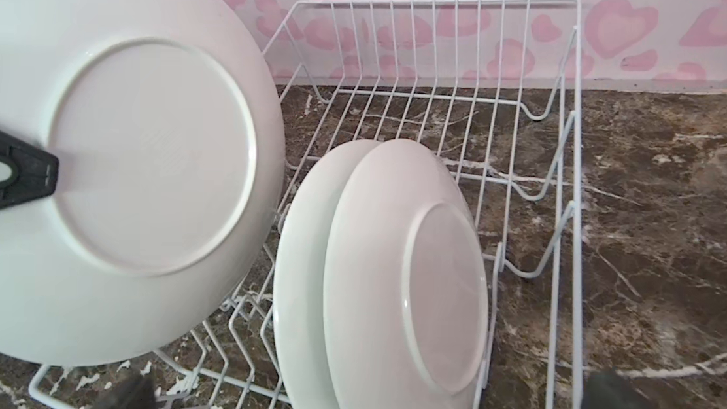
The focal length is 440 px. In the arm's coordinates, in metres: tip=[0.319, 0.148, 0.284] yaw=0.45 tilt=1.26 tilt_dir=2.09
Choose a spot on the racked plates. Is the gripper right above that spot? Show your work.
Racked plates: at (388, 303)
Spot straight below the gripper: below the picture
Offset right in the picture ≈ -0.010 m
Offset up in the picture ≈ 0.081 m
Picture right, in the arm's axes = (cos(yaw), sin(yaw)) = (cos(0.45), sin(0.45)) = (0.900, 0.435)
Picture up, in the arm's axes = (-sin(yaw), cos(yaw)) = (-0.435, 0.900)
Move = offset right * picture right + offset up * picture up = -0.010 * (0.900, 0.435) + 0.081 * (-0.435, 0.900) = (-0.044, 0.069) m
Target = tip + move = (0.319, 0.148) + (-0.044, 0.069) = (0.275, 0.217) m
Length of the move = sqrt((-0.044)^2 + 0.069^2) = 0.082 m
Lined up (within 0.02 m)? 0.082 >= 0.02, so no
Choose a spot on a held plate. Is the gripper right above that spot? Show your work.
Held plate: at (82, 160)
Spot straight below the gripper: below the picture
Offset right in the picture ≈ -0.123 m
Offset up in the picture ≈ 0.098 m
Picture right, in the arm's axes = (cos(yaw), sin(yaw)) = (cos(0.45), sin(0.45)) = (0.900, 0.435)
Picture up, in the arm's axes = (-sin(yaw), cos(yaw)) = (-0.435, 0.900)
Move = offset right * picture right + offset up * picture up = -0.123 * (0.900, 0.435) + 0.098 * (-0.435, 0.900) = (-0.153, 0.035) m
Target = tip + move = (0.319, 0.148) + (-0.153, 0.035) = (0.166, 0.183) m
Length of the move = sqrt((-0.153)^2 + 0.035^2) = 0.157 m
Lined up (within 0.02 m)? 0.157 >= 0.02, so no
